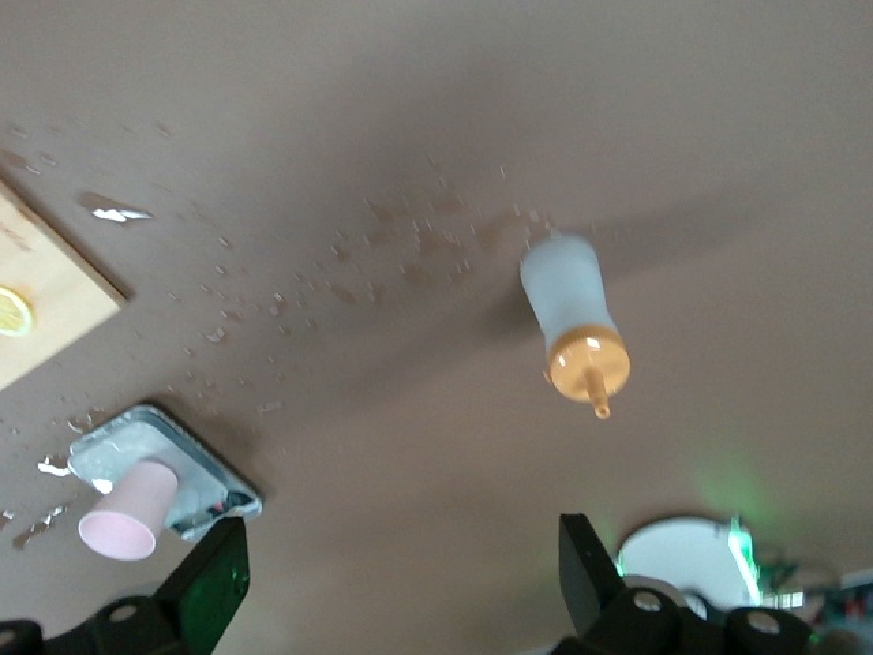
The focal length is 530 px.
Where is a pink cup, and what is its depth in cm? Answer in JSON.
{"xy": [123, 526], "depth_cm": 54.5}
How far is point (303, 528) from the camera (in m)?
0.723
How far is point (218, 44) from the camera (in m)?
0.401
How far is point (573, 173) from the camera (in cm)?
44.2
